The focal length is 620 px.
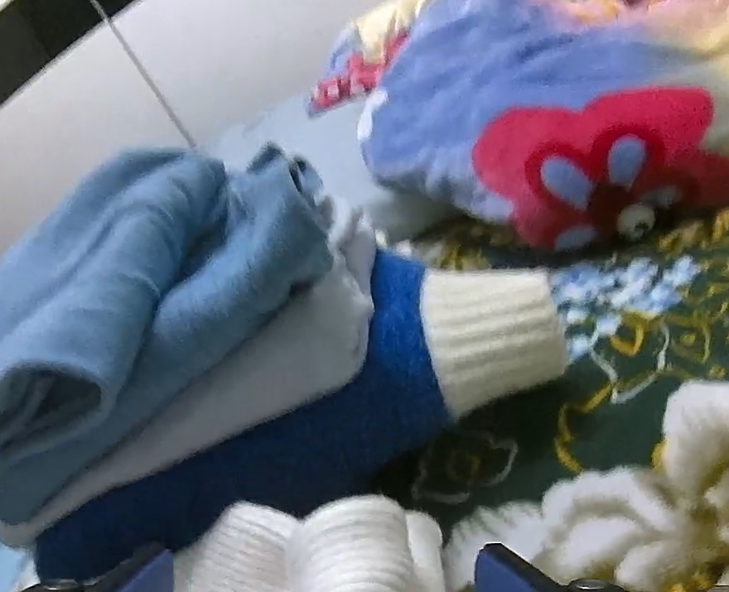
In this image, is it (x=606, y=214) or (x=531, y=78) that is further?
(x=531, y=78)

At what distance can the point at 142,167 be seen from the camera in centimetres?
31.4

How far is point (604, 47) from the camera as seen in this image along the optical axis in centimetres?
45.7

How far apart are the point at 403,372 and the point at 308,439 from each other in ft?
0.169

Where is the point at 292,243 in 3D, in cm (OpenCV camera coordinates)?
(-2.6, -1.9, 22.5)

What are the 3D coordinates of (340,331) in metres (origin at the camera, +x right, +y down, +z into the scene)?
(-0.010, 0.015, 0.254)

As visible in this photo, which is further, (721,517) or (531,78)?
(531,78)

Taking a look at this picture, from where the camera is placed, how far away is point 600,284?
1.153 feet

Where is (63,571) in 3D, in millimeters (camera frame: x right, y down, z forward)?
(-166, 146, 284)

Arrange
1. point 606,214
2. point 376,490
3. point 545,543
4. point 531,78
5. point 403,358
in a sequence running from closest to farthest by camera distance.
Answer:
point 545,543, point 403,358, point 376,490, point 606,214, point 531,78

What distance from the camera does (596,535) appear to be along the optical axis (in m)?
0.214

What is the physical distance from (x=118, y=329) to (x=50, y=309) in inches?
1.54

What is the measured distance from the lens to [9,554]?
1.450ft

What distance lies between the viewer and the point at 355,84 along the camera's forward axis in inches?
43.95

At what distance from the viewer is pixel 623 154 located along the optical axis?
34.9cm

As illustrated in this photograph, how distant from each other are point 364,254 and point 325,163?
0.410m

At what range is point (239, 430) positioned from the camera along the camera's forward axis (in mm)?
265

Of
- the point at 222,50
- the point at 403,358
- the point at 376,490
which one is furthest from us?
the point at 222,50

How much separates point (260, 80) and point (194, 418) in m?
1.765

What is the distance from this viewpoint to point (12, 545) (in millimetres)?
290

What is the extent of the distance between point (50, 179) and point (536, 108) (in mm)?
1934

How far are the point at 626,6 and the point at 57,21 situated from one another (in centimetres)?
176.4
